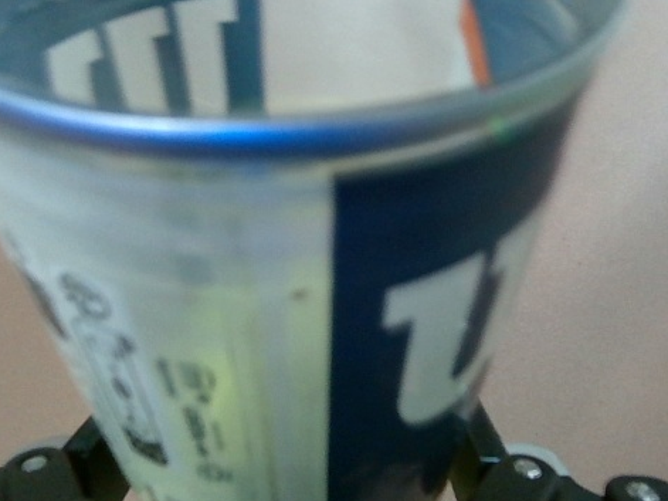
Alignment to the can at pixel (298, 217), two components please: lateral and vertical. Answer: right by 0.01 m / up by 0.07 m
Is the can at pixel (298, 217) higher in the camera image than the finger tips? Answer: yes
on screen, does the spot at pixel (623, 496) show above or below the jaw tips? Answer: below
